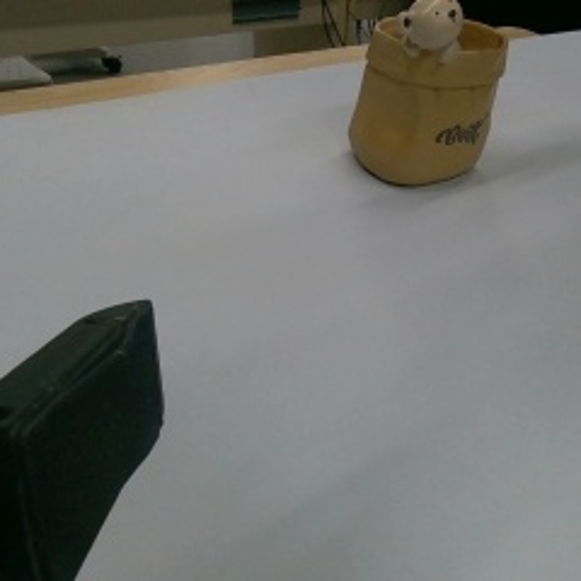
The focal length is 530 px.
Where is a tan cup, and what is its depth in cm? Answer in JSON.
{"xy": [422, 117], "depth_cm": 28.4}
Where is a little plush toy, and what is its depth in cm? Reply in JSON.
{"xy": [432, 30], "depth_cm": 25.0}
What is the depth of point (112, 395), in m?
0.075
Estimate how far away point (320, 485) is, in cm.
16.7
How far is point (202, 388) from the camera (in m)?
0.192
